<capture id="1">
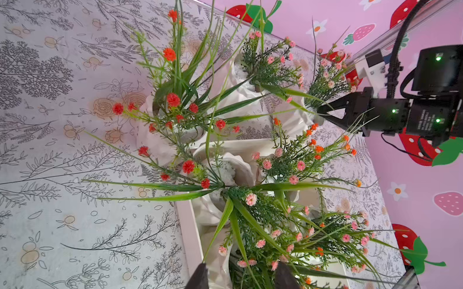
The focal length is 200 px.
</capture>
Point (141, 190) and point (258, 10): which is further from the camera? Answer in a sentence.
Of point (141, 190) and point (258, 10), the one sitting further away is point (258, 10).

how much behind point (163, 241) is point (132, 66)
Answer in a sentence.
Along the optical axis, point (132, 66) lies beyond point (163, 241) by 59 mm.

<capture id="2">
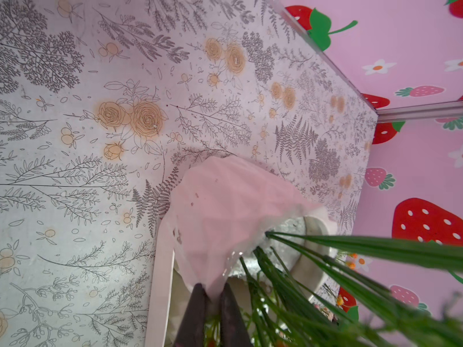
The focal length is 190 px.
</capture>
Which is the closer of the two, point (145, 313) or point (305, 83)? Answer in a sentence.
In the comparison between point (145, 313) and point (305, 83), the closer to the camera is point (145, 313).

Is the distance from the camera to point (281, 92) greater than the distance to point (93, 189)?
Yes

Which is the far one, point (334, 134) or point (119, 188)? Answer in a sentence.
Of the two, point (334, 134) and point (119, 188), the farther is point (334, 134).

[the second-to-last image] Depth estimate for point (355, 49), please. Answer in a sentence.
Point (355, 49) appears at a camera distance of 708 mm.

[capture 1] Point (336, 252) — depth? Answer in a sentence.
The range from the camera to point (336, 252) is 249 mm.

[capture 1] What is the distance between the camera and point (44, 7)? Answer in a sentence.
In camera coordinates, point (44, 7) has a depth of 294 mm.

